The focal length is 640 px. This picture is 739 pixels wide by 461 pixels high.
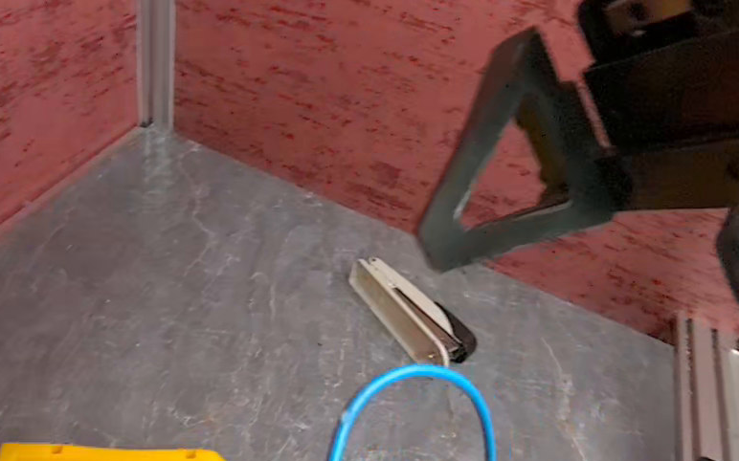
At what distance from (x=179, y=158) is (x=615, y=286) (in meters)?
0.57

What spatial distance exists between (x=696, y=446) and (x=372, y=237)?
0.40 metres

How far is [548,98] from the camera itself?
22.1 centimetres

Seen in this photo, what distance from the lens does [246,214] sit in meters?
0.77

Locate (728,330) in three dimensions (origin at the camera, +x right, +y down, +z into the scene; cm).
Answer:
(43.0, 11.7, 81.1)

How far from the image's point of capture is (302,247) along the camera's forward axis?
2.458ft

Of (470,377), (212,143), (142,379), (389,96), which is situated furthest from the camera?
(212,143)

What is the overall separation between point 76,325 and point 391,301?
315 millimetres

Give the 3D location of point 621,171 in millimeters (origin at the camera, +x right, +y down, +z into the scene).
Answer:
(84, -17, 228)

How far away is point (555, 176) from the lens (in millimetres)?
227

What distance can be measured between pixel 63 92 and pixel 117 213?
0.15 metres

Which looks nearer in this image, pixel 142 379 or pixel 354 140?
pixel 142 379

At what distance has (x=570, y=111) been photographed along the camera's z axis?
0.741 ft

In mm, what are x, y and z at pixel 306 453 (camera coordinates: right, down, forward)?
(-56, 182, 542)

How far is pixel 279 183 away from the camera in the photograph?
2.744 feet

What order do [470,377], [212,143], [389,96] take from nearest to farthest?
[470,377] < [389,96] < [212,143]

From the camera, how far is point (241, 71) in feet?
2.79

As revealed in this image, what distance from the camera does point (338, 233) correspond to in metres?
0.79

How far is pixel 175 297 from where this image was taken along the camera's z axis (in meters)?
0.64

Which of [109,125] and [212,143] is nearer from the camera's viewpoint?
[109,125]

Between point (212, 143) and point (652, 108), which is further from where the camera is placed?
point (212, 143)

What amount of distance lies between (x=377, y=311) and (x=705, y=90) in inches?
20.41

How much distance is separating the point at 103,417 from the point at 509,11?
0.55 m
